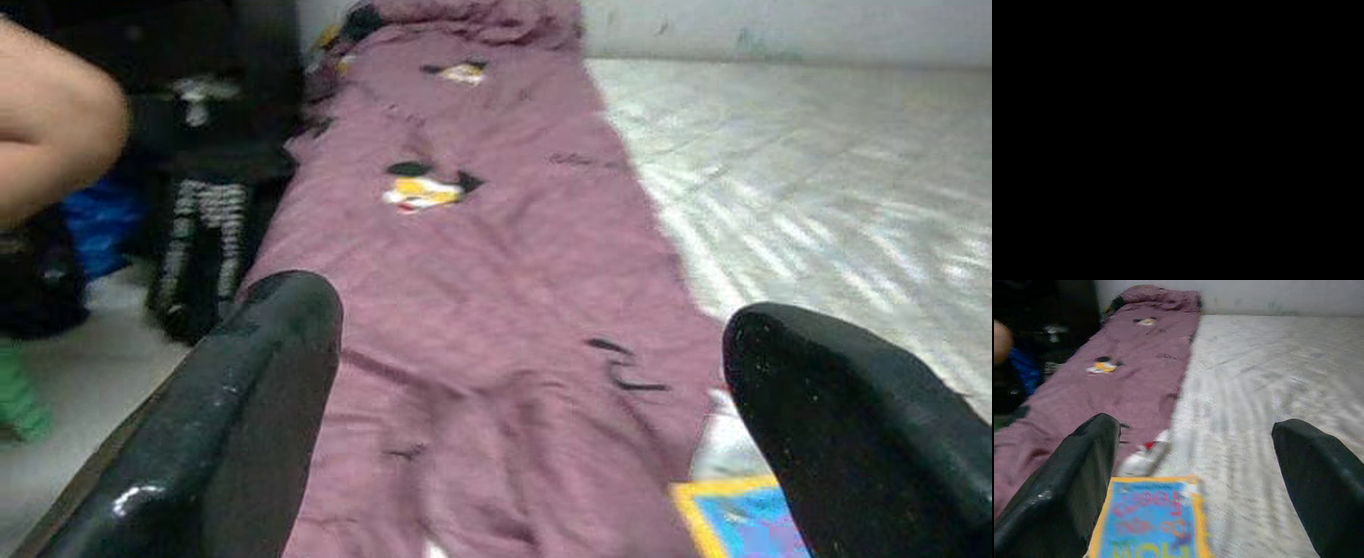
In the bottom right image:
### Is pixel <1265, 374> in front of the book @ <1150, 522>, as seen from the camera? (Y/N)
N

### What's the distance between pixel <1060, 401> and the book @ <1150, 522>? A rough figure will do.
About 41 cm apart.

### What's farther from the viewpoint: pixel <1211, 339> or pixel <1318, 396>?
Pixel <1211, 339> is the farther one.

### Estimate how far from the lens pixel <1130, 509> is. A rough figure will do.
Around 37 cm.

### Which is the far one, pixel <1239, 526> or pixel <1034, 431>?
That's pixel <1034, 431>.

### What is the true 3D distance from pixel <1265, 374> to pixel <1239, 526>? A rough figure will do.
Estimated: 52 cm.

